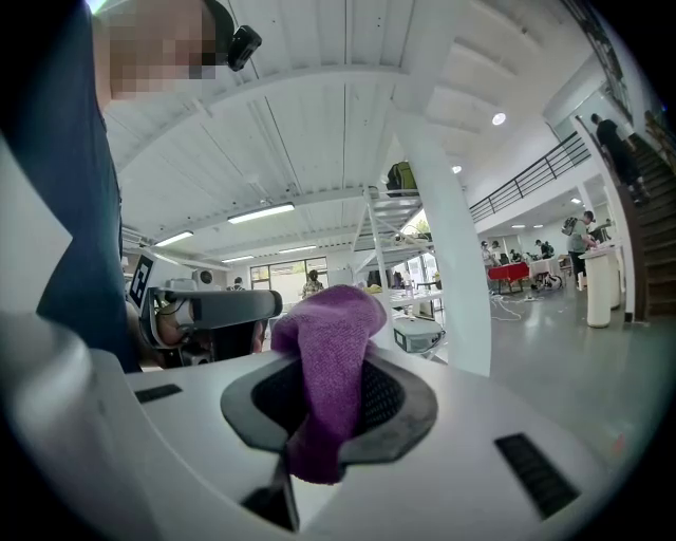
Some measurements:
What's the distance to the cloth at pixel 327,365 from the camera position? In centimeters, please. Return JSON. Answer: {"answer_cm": 7.4}
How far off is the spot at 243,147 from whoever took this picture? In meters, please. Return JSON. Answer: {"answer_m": 1.415}
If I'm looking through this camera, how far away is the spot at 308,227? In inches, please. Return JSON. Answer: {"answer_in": 164.5}
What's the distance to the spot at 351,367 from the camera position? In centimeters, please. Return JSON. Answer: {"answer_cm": 7.5}
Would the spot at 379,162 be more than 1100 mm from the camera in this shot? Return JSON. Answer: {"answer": true}
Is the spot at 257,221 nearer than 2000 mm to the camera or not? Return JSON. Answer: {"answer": false}
